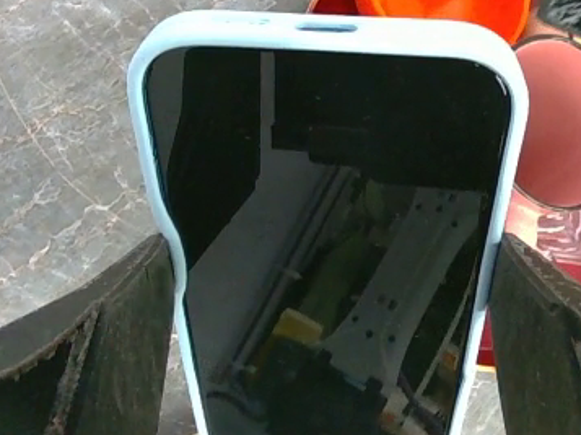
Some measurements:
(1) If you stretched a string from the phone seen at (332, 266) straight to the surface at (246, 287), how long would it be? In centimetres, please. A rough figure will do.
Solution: ~2 cm
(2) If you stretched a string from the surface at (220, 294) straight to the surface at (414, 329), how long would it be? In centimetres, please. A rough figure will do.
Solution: ~5 cm
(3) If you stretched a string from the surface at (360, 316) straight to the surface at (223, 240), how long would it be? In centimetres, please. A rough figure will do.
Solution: ~4 cm
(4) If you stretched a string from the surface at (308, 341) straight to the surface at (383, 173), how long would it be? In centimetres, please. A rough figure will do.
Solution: ~5 cm
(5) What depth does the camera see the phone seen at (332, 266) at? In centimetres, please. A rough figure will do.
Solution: I'd say 14 cm.
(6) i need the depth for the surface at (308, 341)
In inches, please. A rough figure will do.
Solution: It's about 6 in away.
